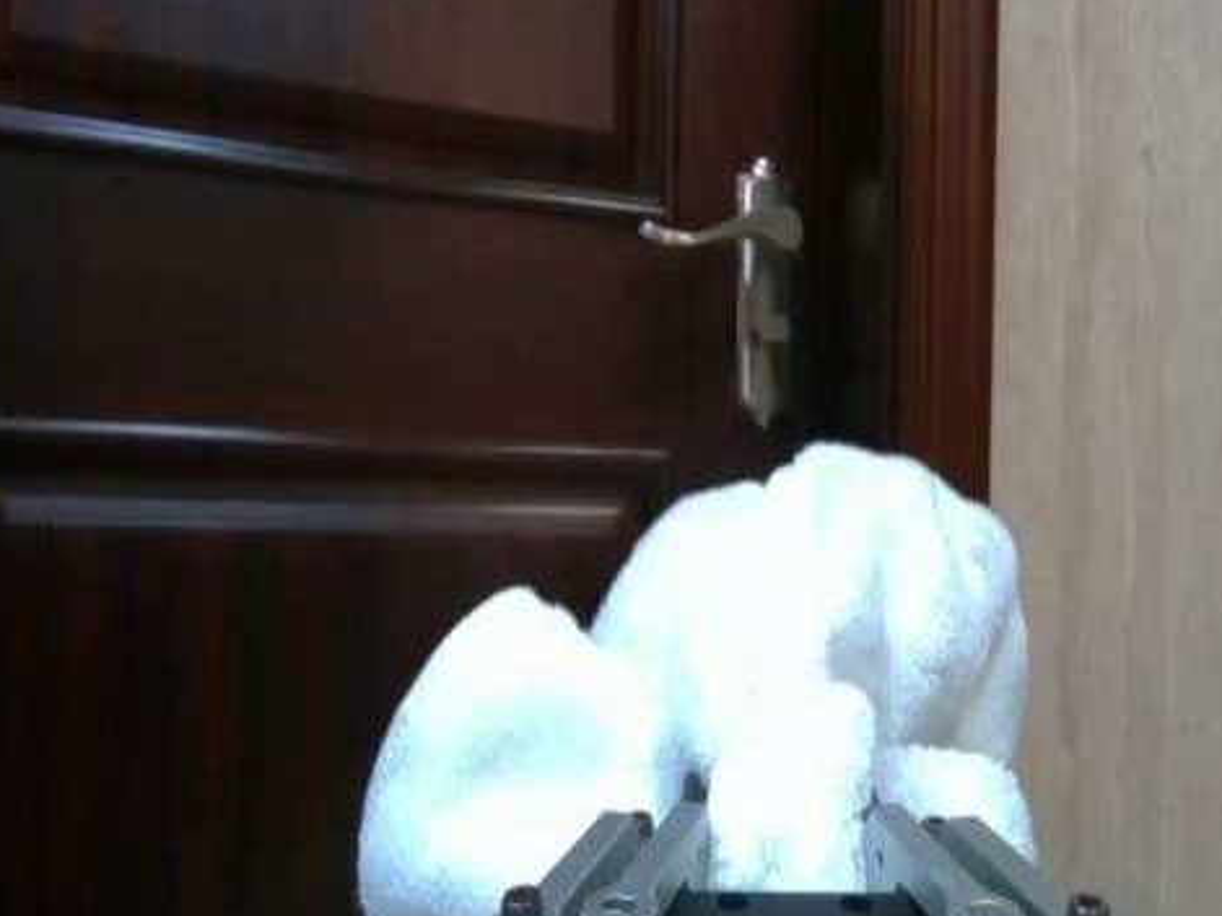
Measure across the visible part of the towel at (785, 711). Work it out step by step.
Real size ≈ 18.1 cm
Edges: (363, 909), (1019, 602)
Size in the image = √((1019 − 363)² + (909 − 602)²) = 724 px
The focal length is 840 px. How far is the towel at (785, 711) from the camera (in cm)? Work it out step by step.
Depth = focal length × real size / size in the image = 840 × 18.1 / 724 = 21.0 cm
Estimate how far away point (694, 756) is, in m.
0.20
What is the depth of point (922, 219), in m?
0.56
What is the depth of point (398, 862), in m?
0.20
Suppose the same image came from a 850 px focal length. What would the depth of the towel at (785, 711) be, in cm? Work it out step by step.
Depth = focal length × real size / size in the image = 850 × 18.1 / 724 = 21.3 cm
